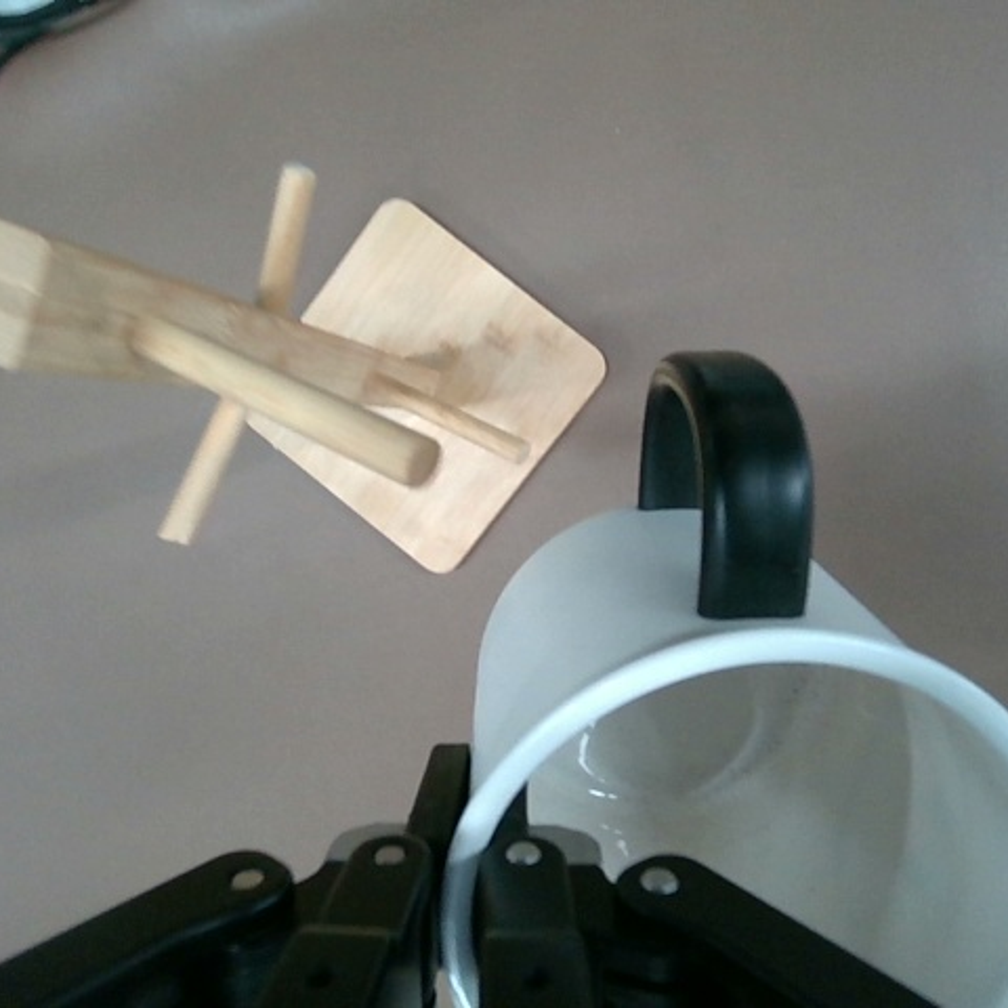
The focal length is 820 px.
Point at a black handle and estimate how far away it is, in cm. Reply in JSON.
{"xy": [723, 435], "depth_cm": 11.9}
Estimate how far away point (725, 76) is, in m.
0.44
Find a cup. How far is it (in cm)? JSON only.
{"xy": [700, 607], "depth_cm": 12.4}
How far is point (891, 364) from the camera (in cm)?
44.7
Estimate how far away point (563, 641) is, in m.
0.14
